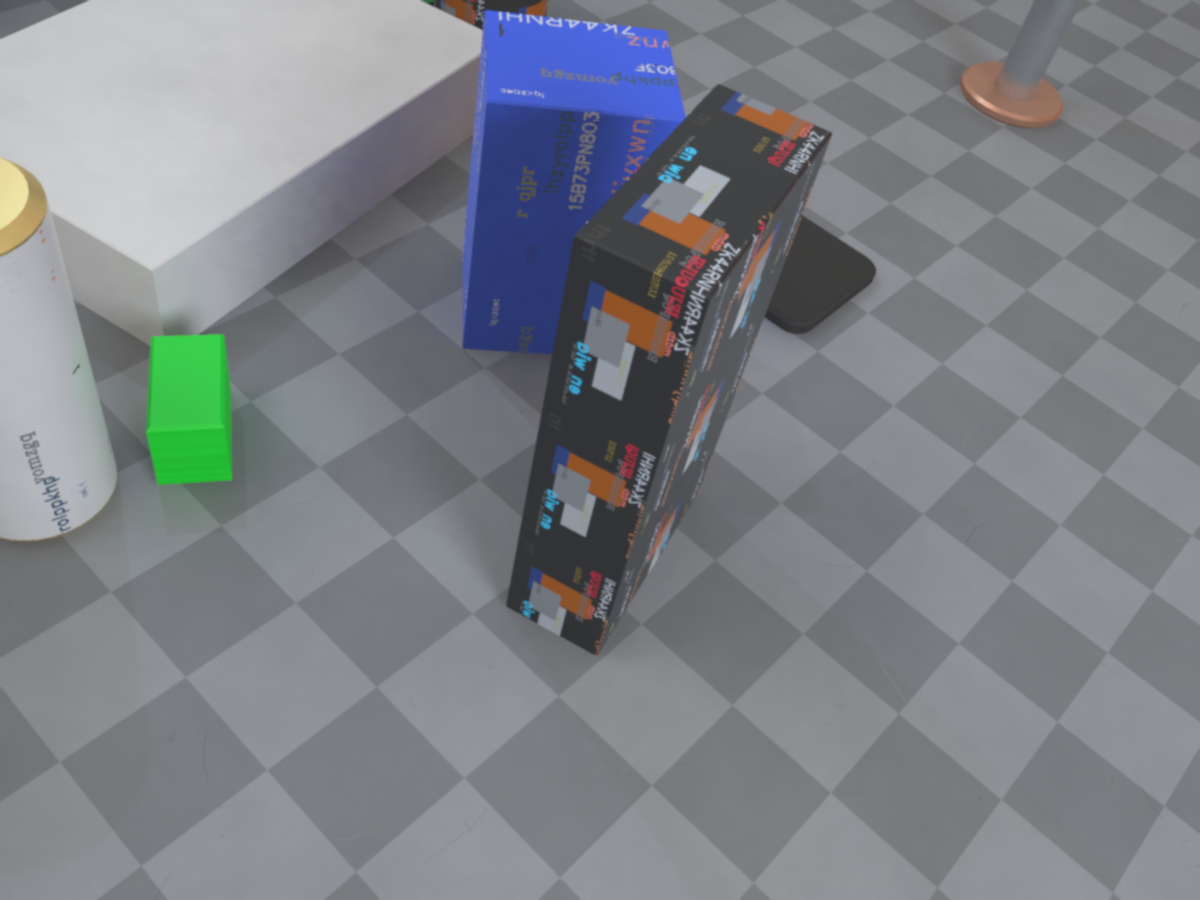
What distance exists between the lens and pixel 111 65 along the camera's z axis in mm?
508

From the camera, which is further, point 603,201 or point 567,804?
point 603,201

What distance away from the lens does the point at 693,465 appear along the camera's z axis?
1.319 feet

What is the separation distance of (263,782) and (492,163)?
9.23 inches

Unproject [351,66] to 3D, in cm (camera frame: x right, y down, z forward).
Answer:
(-12.1, -18.6, 53.9)

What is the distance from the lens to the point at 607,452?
12.94 inches

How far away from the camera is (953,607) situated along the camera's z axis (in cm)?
44.7

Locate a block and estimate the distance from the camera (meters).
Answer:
[189, 409], 0.406 meters

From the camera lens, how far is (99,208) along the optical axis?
0.45m

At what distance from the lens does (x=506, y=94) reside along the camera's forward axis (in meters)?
0.41

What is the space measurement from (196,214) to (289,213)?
0.05 meters

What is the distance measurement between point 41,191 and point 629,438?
186 mm

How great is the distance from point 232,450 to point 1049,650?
1.092 ft

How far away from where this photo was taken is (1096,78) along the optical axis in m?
0.76

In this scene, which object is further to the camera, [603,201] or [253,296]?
[253,296]

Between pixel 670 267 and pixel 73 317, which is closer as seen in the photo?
pixel 670 267

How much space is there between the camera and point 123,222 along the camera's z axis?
442 millimetres

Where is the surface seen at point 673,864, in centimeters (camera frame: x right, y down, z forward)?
(2.4, 13.4, 36.0)
